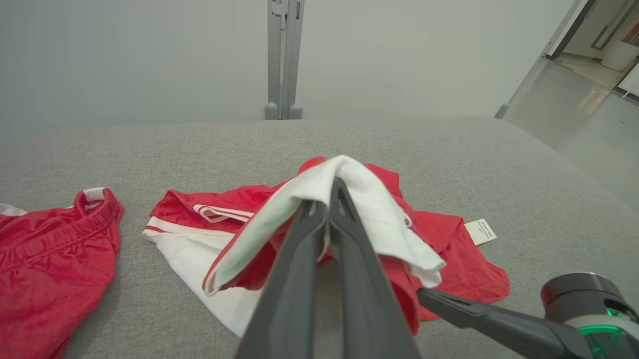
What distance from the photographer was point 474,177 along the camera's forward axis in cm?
36.7

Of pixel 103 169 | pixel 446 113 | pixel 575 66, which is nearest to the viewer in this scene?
pixel 103 169

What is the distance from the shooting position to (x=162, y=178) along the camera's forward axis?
0.915ft

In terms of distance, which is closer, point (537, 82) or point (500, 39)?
point (500, 39)

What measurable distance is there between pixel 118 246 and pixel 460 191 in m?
0.399

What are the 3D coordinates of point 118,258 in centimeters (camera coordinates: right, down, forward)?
(-17.6, 7.6, 20.7)

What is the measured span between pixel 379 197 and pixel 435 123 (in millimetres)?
476

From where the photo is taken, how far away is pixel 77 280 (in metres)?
0.168

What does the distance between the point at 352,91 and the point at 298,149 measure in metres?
0.462

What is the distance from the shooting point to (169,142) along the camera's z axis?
0.335 metres

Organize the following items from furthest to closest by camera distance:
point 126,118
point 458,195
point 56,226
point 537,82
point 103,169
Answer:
point 537,82 > point 126,118 > point 458,195 > point 103,169 > point 56,226

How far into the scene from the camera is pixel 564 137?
66.74 inches

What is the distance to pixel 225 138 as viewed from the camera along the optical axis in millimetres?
359

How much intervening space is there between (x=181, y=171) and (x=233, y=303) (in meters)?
0.171

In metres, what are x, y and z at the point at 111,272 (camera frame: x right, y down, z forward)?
(-0.165, 0.080, 0.186)

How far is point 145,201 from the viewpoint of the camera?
252mm

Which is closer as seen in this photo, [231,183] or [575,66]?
[231,183]

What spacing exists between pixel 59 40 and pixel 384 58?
0.753 metres

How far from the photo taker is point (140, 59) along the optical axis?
530mm

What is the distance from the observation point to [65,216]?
217 mm

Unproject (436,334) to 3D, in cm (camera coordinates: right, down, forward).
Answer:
(10.0, 14.1, 20.5)

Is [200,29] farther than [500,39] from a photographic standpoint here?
No

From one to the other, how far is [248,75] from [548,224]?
665mm
